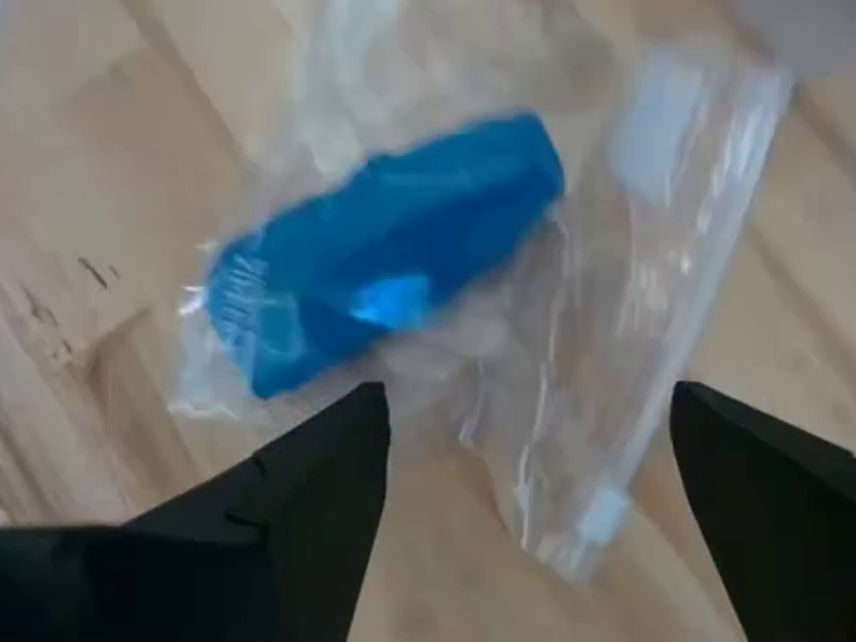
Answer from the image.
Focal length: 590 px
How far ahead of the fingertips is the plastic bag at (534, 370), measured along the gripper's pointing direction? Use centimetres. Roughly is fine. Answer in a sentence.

The approach depth from the fingertips to the plastic bag at (534, 370) is about 8 cm.

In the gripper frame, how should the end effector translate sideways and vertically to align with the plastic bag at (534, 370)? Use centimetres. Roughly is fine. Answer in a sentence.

Aligning the claw with the plastic bag at (534, 370) in the end effector's frame takes 1 cm to the right and 3 cm down.

